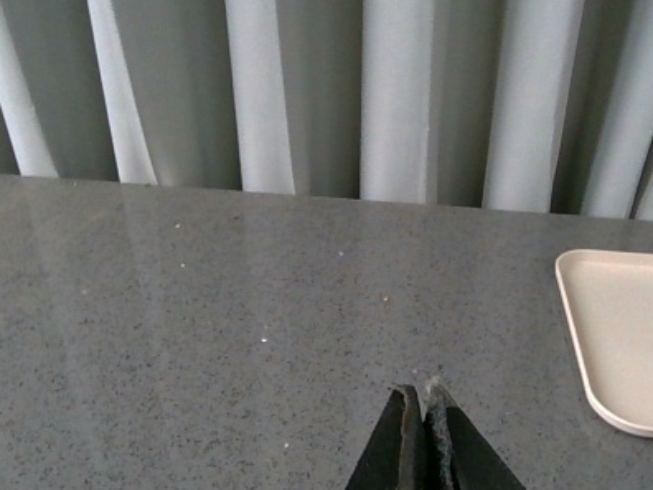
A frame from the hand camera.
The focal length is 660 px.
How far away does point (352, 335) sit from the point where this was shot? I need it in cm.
49.8

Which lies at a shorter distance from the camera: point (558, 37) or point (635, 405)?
point (635, 405)

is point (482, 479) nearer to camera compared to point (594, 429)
yes

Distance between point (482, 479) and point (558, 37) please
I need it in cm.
56.3

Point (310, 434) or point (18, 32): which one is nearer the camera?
point (310, 434)

